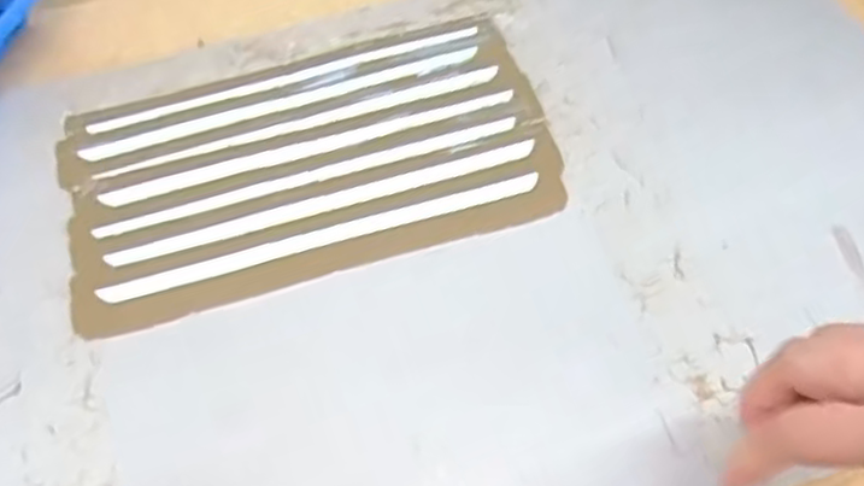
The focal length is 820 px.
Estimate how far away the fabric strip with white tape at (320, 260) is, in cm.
43.4
